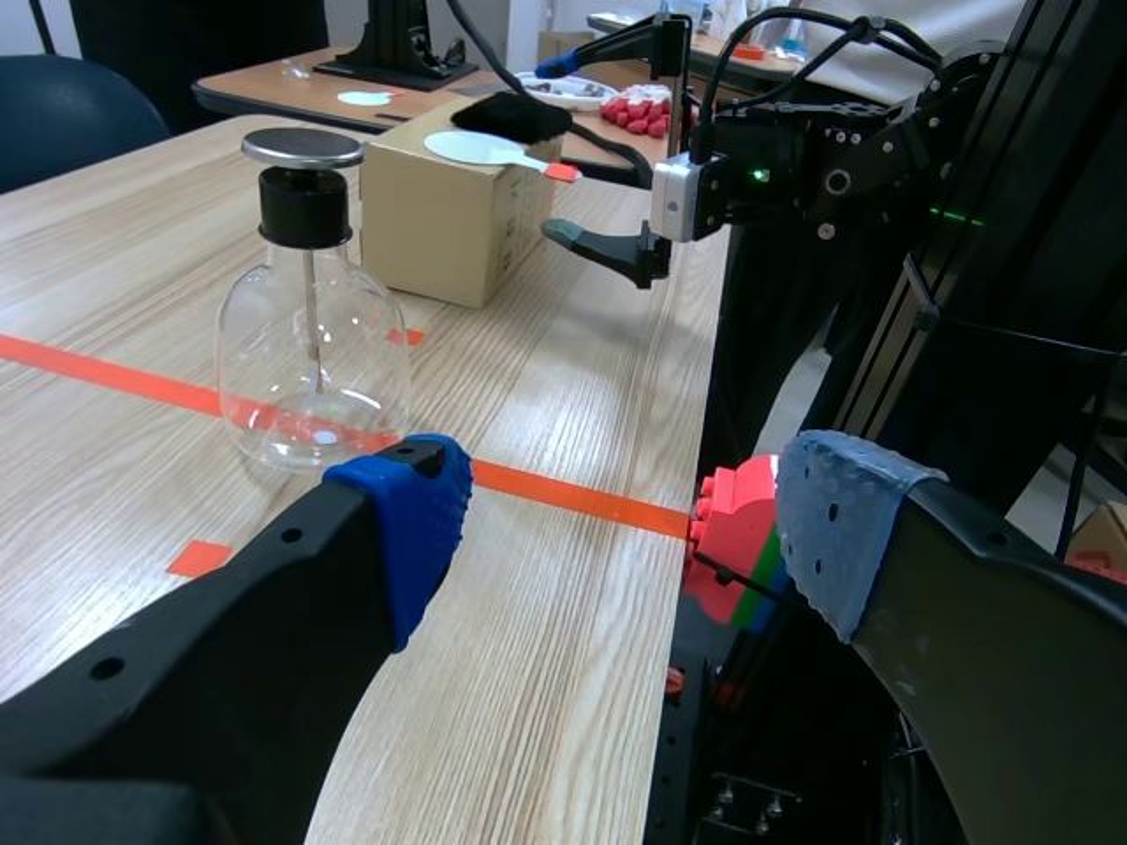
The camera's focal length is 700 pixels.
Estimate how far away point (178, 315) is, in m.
0.456
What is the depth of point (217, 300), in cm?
47.9
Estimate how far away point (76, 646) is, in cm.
26.3
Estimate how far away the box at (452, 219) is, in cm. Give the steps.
Actual size: about 13.7 cm
Opposite edges: (375, 141), (509, 276)
Size in pixels = sqrt((509 - 375)^2 + (276 - 141)^2) = 190 px
Depth = focal length * actual size / size in pixels = 700 * 13.7 / 190 = 50.5 cm
